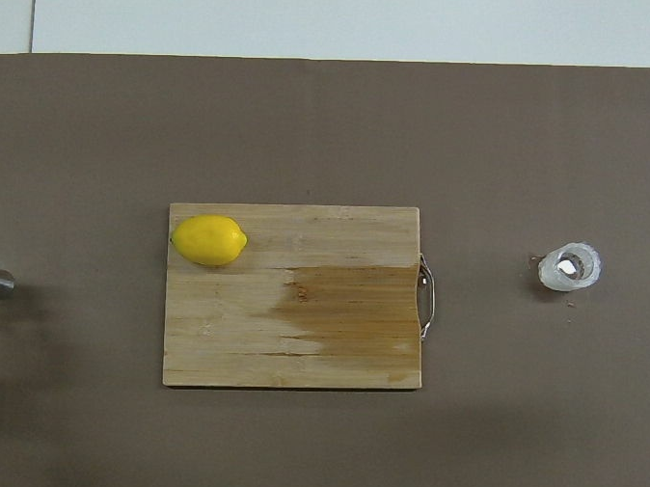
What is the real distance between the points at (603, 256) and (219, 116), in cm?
55.9
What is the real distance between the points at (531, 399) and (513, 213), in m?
0.252
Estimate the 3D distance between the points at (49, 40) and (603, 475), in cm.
95.5
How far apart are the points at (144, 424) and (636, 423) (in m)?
0.643
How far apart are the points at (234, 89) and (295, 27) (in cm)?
12.6
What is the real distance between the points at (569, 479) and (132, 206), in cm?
68.1
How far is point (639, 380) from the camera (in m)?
0.878
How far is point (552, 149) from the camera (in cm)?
92.3
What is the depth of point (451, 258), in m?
0.894
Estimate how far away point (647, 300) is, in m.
0.890
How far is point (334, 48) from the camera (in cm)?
93.8
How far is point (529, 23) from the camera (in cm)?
95.0
